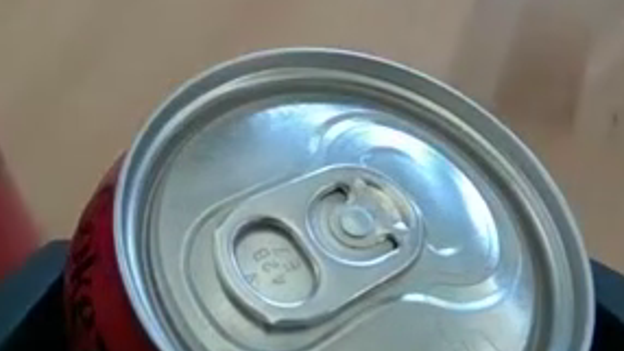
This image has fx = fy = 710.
Operator: How far away from the viewer does the point at [494, 57] sit (m)?
Robot: 0.460 meters
Operator: How far away from the viewer does the red Coca-Cola Zero can at [343, 271] sit (m)?
Robot: 0.080 meters
Operator: How far away from the viewer does the point at [385, 125] sit (m)?
Robot: 0.094 meters
